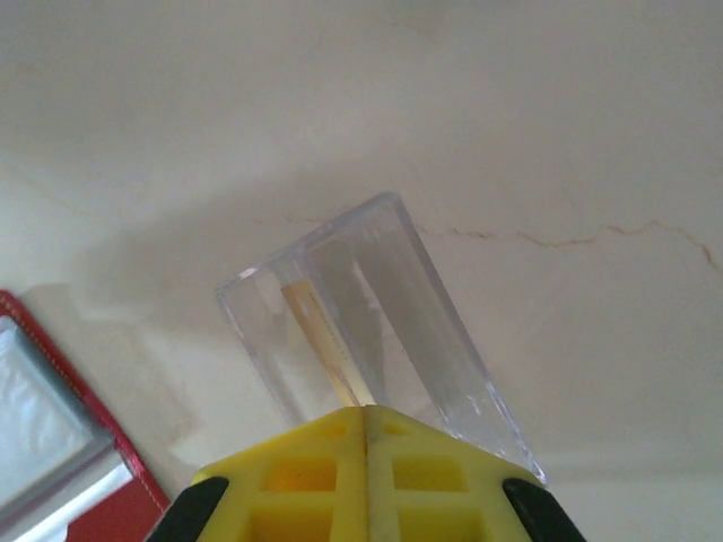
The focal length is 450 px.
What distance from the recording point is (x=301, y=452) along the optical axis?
0.232 feet

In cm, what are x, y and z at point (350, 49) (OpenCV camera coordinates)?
(-0.4, -9.1, 18.2)

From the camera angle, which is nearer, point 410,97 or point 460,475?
point 460,475

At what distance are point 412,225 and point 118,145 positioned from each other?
5.08 inches

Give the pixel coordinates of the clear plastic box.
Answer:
(373, 328)

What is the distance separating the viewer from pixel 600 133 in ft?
0.60

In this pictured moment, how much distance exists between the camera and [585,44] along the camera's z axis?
181mm

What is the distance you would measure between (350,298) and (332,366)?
0.03 meters

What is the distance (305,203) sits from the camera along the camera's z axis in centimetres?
18.7

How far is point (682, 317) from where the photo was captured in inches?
7.48

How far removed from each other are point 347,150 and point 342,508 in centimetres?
15.2

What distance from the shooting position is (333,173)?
186 mm

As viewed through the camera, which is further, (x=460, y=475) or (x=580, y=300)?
(x=580, y=300)

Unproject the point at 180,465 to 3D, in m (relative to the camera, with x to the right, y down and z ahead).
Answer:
(-0.080, 0.087, 0.197)

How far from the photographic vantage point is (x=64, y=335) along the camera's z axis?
0.633ft

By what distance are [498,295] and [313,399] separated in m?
0.09

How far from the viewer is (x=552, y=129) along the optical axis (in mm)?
184
